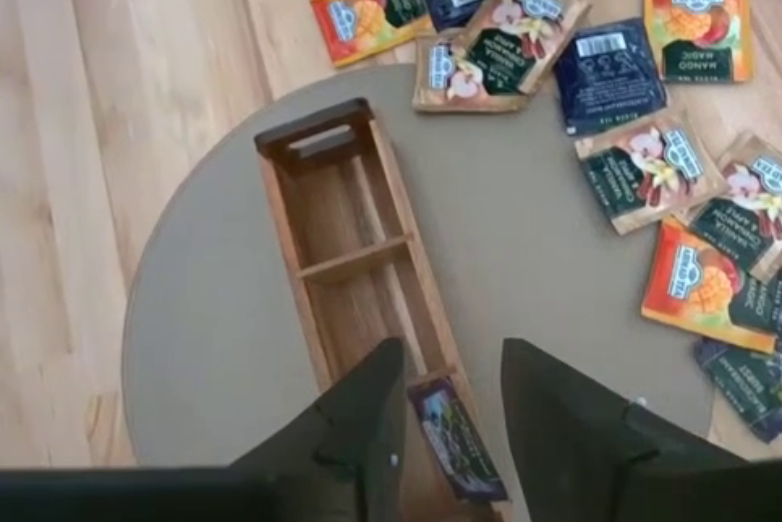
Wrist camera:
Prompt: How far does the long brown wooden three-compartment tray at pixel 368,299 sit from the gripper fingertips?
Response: Around 22.8 cm.

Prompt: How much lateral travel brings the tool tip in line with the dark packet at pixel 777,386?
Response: 19.9 cm right.

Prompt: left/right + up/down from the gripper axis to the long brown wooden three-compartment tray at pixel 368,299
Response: 3.7 cm left and 7.9 cm down.

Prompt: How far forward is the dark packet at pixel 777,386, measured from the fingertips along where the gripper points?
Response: Around 15.7 cm.

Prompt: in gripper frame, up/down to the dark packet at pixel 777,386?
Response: 10.9 cm down.

